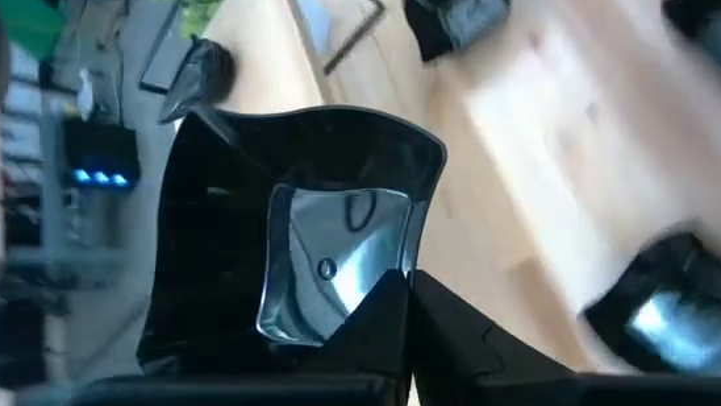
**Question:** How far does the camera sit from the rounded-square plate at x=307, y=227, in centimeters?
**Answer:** Roughly 13.3 centimeters.

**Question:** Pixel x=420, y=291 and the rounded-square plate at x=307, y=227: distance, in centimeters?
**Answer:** Roughly 5.3 centimeters.

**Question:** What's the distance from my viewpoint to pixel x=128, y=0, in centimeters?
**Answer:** Roughly 349.8 centimeters.

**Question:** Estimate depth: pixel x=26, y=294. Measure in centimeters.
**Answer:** Roughly 286.8 centimeters.

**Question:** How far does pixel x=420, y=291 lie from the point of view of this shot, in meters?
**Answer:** Roughly 0.089 meters.

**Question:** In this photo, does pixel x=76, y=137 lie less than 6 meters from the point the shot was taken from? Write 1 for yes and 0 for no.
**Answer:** 1

